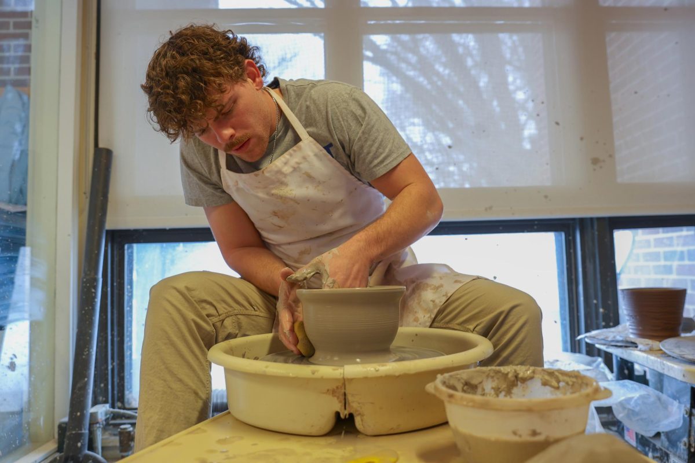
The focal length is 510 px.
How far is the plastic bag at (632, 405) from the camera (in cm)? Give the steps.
Opposite edges: (599, 383), (682, 425)
Actual size ≈ 29.0 cm
Size in the image = sqrt((682 - 599)^2 + (425 - 383)^2) = 93 px
Distance from the camera = focal length * actual size / size in the image = 510 * 29.0 / 93 = 159.0 cm
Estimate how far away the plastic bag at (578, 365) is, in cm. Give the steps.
Opposite edges: (545, 359), (613, 378)
Actual size ≈ 27.8 cm
Size in the image = sqrt((613 - 545)^2 + (378 - 359)^2) = 71 px
Distance from the camera = focal length * actual size / size in the image = 510 * 27.8 / 71 = 199.7 cm
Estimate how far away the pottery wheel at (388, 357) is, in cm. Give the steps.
Opposite edges: (259, 359), (442, 352)
Actual size ≈ 36.6 cm
Size in the image = sqrt((442 - 259)^2 + (359 - 352)^2) = 183 px
Distance from the camera = focal length * actual size / size in the image = 510 * 36.6 / 183 = 102.0 cm
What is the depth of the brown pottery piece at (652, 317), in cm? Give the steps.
Opposite edges: (620, 299), (686, 299)
Actual size ≈ 20.6 cm
Size in the image = 686 - 620 = 66 px
Distance from the camera = focal length * actual size / size in the image = 510 * 20.6 / 66 = 159.2 cm
